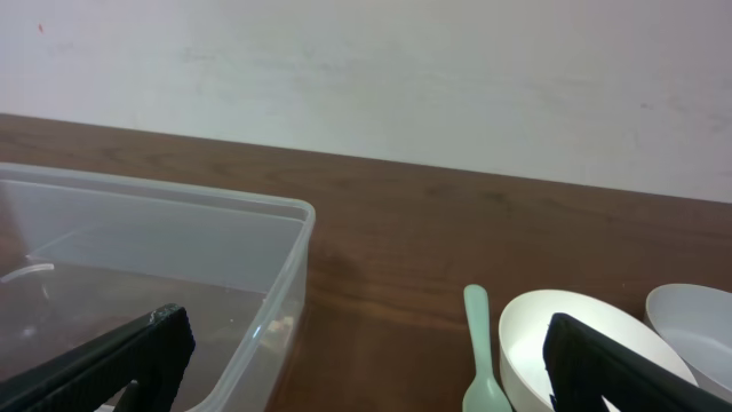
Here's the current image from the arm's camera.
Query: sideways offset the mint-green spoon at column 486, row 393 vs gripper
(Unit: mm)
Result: right by 86 mm
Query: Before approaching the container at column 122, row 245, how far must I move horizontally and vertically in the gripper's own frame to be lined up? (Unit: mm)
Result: left by 222 mm, down by 104 mm
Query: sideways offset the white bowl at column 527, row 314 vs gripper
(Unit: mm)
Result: right by 127 mm
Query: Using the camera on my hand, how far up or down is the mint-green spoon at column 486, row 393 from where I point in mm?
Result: down by 157 mm
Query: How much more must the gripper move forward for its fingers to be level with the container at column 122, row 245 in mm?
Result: roughly 219 mm
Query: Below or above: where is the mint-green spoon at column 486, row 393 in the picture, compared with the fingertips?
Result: below
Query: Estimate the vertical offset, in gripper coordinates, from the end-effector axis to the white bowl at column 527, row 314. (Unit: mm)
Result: down by 125 mm
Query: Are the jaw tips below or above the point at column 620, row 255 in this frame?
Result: below
